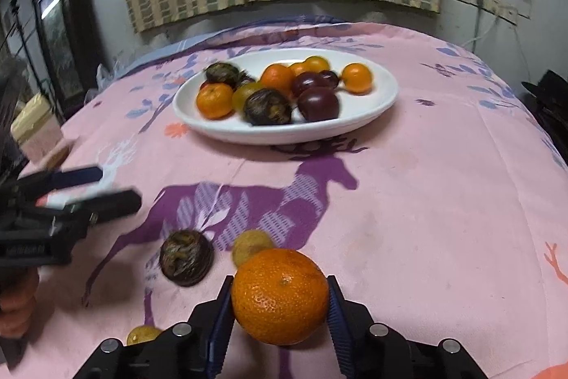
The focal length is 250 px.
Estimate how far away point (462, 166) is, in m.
0.18
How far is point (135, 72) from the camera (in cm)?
48.0
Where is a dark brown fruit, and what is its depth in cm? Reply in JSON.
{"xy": [186, 257], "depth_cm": 14.0}
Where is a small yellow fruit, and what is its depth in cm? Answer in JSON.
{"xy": [142, 335], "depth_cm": 10.4}
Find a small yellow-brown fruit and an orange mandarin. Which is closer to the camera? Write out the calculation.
Small yellow-brown fruit: pixel (249, 247), depth ≈ 13.3 cm
Orange mandarin: pixel (280, 299), depth ≈ 9.3 cm
Depths: 9.3 < 13.3
Closer to the camera: orange mandarin
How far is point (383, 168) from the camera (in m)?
0.18
